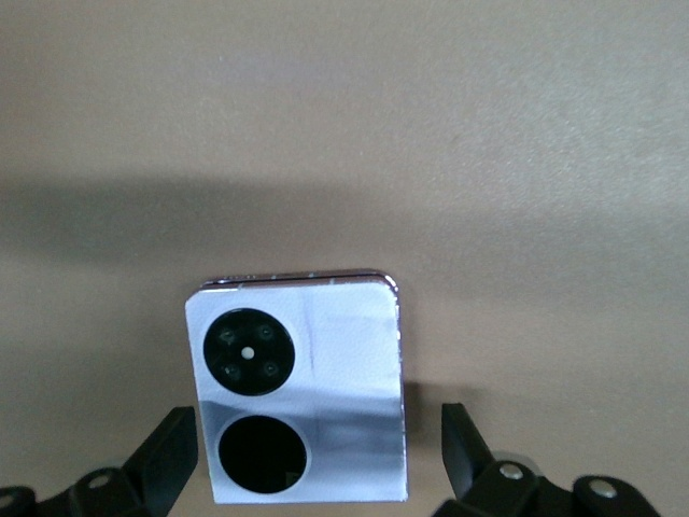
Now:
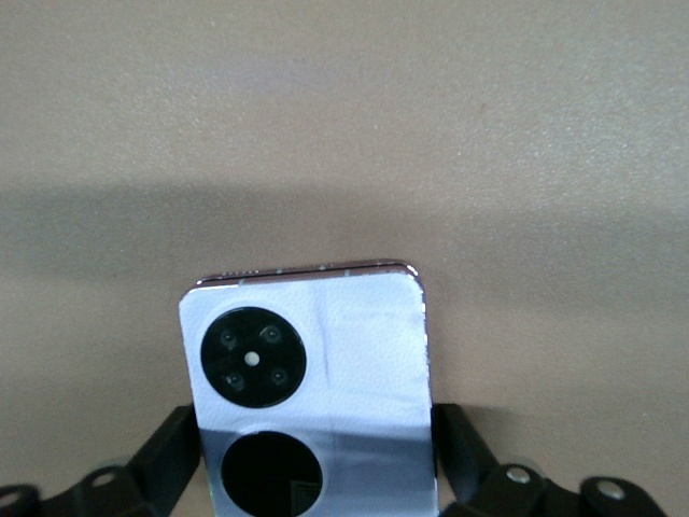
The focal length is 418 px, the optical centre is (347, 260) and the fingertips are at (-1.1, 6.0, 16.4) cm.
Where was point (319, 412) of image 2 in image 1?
[304, 401]
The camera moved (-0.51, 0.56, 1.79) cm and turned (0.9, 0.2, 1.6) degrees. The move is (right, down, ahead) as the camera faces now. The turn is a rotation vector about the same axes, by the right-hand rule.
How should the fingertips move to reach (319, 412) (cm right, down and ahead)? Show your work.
In image 1: (304, 401)
Lens distortion: small, but there's too little parallax to triangulate reliably
Estimated depth ≈ 12.2 cm
Right of the camera = (x - centre x) × depth / focal length = (319 - 347) × 12.2 / 418 = -0.8 cm
Down from the camera = (y - centre y) × depth / focal length = (412 - 260) × 12.2 / 418 = 4.4 cm
From the fingertips = (right, down, depth) - fingertips = (-0.8, 4.4, 12.2) - (-1.1, 6.0, 16.4) = (0.3, -1.6, -4.2) cm
Between the fingers? no
